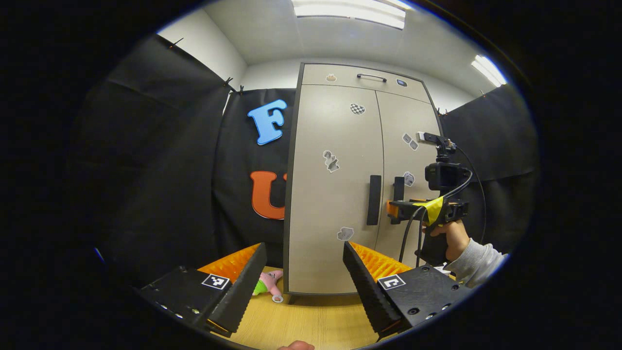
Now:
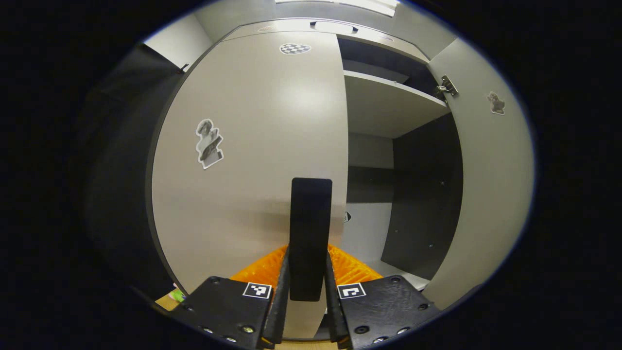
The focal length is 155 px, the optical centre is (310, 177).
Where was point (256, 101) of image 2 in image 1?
[349, 146]
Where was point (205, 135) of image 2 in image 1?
[329, 158]
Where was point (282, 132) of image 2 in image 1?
[360, 160]
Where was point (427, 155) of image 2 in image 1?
hidden
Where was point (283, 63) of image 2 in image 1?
[355, 124]
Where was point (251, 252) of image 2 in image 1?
[349, 203]
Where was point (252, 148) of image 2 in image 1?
[351, 165]
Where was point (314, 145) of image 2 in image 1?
[371, 165]
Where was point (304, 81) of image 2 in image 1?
[365, 137]
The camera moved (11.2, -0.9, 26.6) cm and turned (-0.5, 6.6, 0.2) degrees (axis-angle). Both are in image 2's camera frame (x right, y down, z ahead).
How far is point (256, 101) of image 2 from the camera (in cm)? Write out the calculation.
Same point in image 1: (349, 146)
Lens distortion: too large to triangulate
Estimated depth ≈ 13.6 cm
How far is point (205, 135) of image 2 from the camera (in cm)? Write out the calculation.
Same point in image 1: (329, 158)
Lens distortion: too large to triangulate
Estimated depth ≈ 13.0 cm
